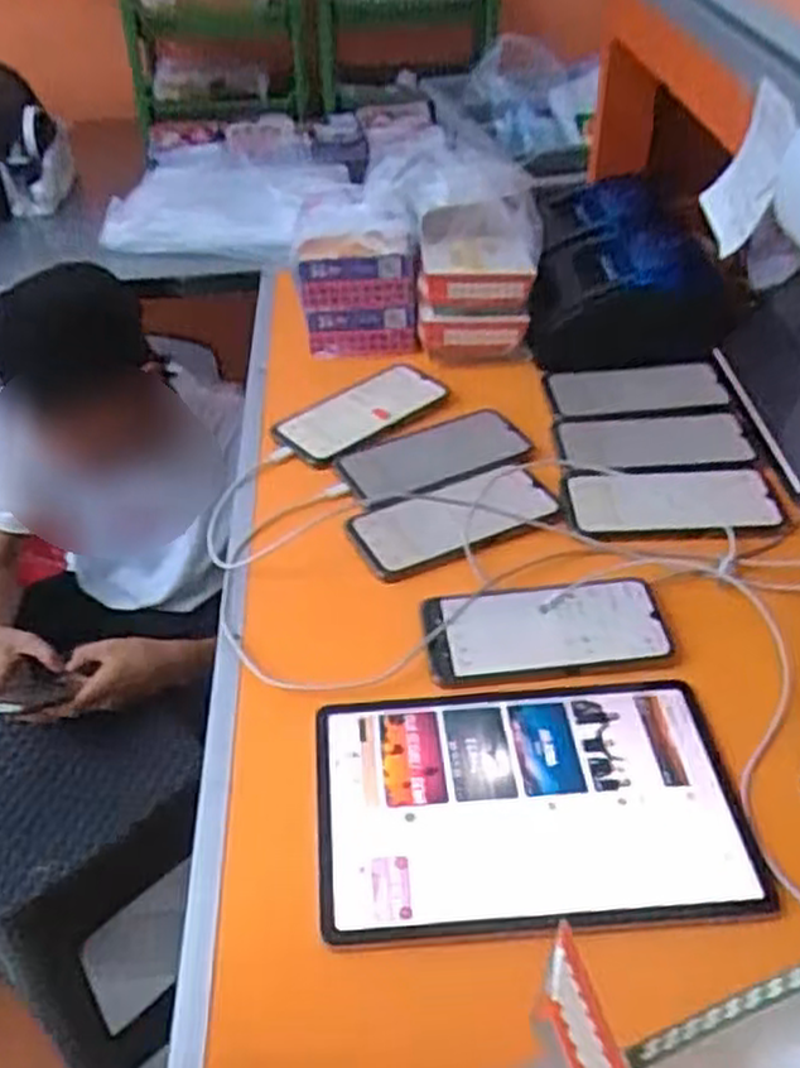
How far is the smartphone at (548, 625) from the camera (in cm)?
66.2
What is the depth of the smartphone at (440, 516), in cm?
76.4
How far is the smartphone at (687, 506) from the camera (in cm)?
75.2
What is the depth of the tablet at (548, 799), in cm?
56.3
